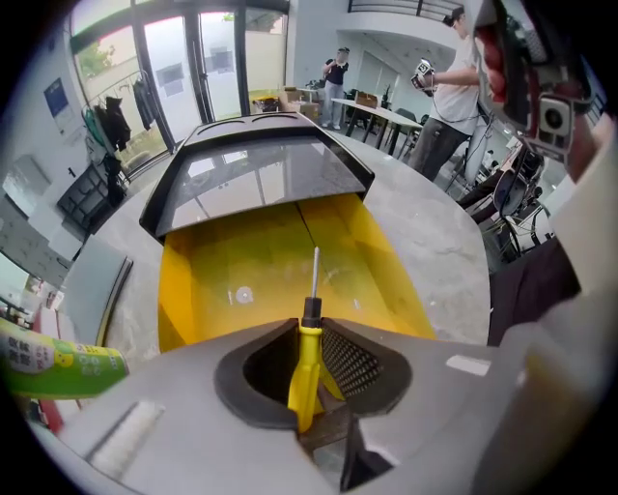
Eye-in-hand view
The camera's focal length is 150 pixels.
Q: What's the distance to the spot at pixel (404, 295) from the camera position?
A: I'd say 11.9 cm.
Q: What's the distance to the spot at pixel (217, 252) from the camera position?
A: I'd say 14.5 cm.
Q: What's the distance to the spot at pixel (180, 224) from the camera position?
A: I'd say 9.8 cm.
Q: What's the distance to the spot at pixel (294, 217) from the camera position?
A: I'd say 17.9 cm.
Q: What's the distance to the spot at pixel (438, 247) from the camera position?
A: I'd say 18.6 cm.
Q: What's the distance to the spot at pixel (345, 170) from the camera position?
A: I'd say 14.6 cm.
